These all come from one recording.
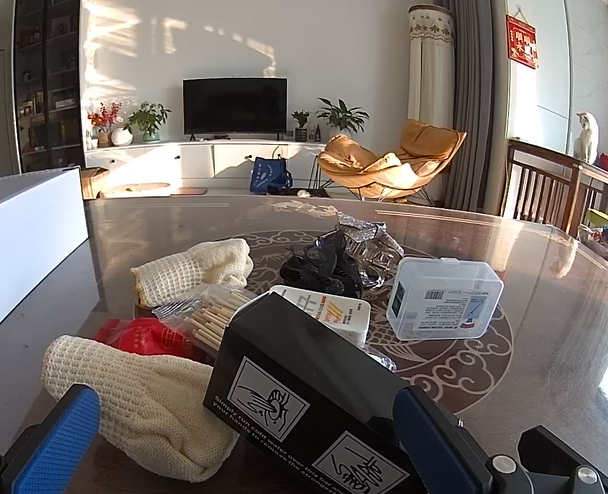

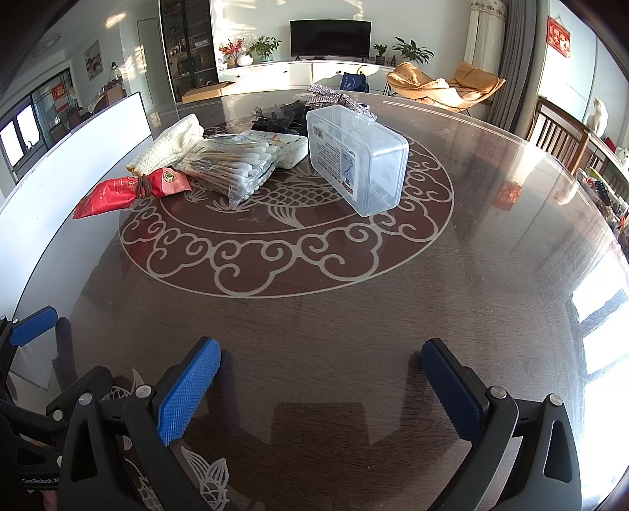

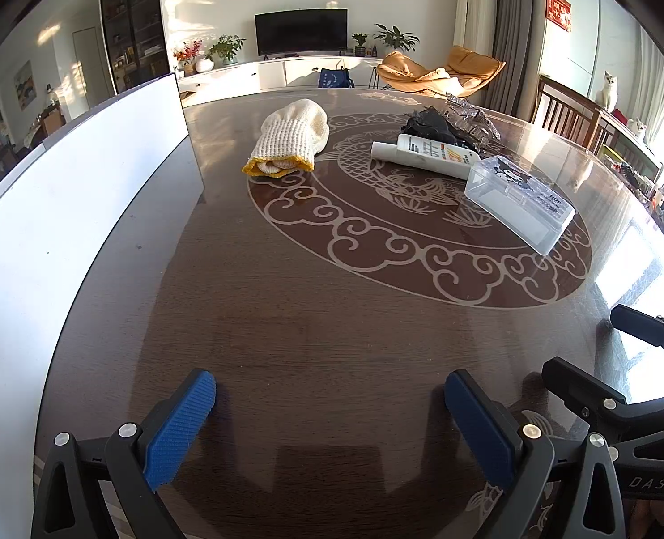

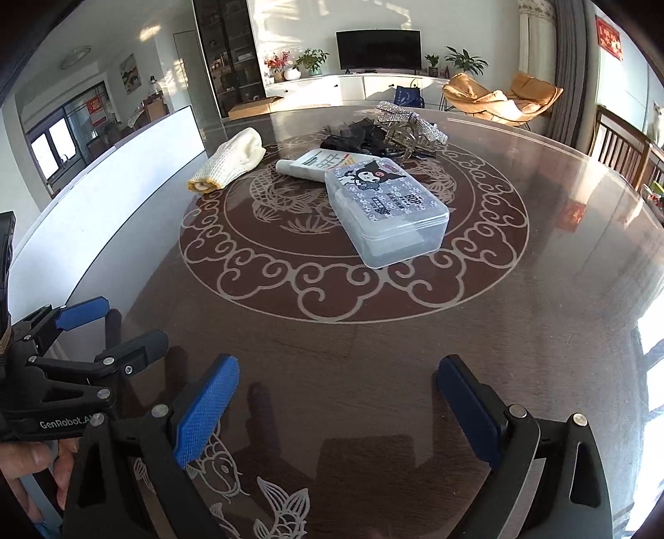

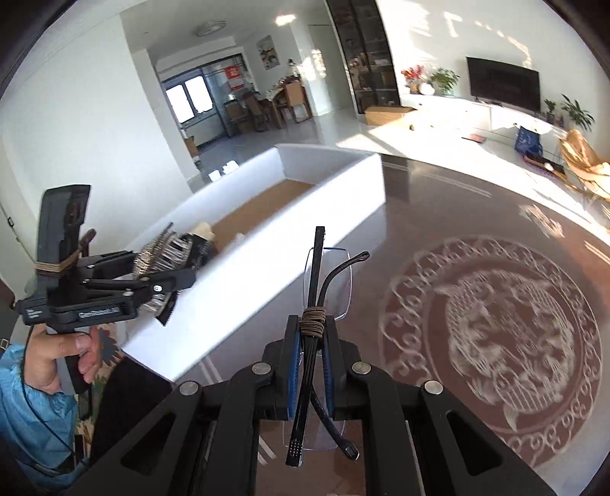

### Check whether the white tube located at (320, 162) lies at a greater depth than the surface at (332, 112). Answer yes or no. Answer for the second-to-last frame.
No.

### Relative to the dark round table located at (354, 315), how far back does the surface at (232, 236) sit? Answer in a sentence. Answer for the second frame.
Relative to the dark round table located at (354, 315), the surface at (232, 236) is further back by 3 centimetres.

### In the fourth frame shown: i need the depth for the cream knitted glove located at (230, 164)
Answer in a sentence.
From the look of it, the cream knitted glove located at (230, 164) is 25 centimetres from the camera.

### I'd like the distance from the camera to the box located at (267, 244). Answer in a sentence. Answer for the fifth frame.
From the lens, the box located at (267, 244) is about 29 centimetres away.

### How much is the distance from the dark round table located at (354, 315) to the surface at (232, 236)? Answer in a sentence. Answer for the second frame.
Measured in 3D, the distance from the dark round table located at (354, 315) to the surface at (232, 236) is 10 centimetres.

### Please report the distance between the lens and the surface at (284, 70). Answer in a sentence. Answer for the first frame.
From where the picture was taken, the surface at (284, 70) is about 275 centimetres away.

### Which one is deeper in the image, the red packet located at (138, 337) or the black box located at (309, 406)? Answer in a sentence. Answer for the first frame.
Of the black box located at (309, 406) and the red packet located at (138, 337), the one with the larger depth is the red packet.

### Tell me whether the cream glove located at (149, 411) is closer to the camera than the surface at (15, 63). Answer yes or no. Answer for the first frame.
Yes.

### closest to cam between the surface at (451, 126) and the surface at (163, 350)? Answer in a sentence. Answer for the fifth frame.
Of the surface at (451, 126) and the surface at (163, 350), nearest the camera position is the surface at (163, 350).

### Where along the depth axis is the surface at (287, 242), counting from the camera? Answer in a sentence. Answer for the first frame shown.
From the lens, the surface at (287, 242) is about 44 centimetres away.

